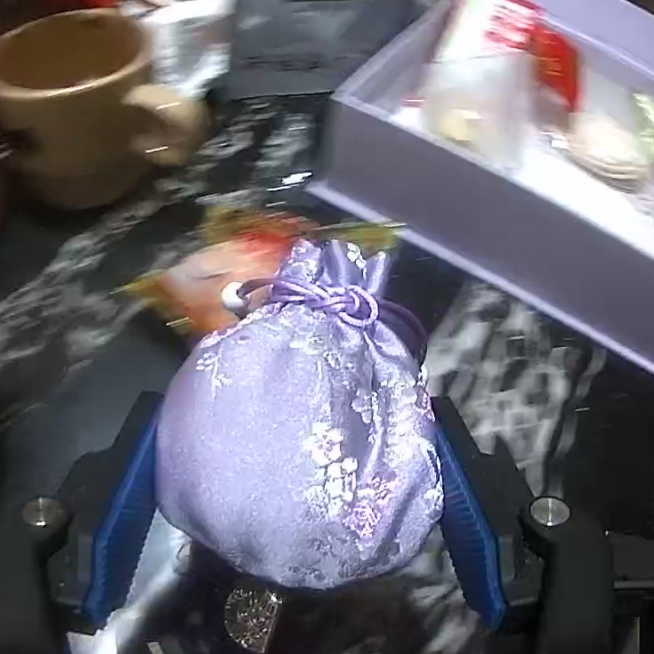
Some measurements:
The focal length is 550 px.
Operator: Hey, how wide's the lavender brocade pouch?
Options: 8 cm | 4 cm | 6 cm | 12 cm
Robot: 6 cm
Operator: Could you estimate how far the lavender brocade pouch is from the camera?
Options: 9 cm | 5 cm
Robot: 9 cm
